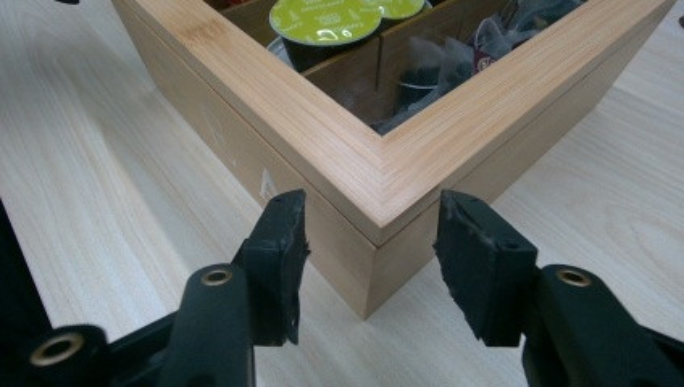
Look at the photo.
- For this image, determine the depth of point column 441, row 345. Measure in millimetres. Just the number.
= 156
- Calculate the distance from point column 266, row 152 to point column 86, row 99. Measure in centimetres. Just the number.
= 21
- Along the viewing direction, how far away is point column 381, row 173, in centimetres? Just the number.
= 10
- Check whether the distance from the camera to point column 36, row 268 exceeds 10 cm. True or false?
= True.
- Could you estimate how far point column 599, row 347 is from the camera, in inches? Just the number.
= 2
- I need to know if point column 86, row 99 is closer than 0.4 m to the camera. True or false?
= True.
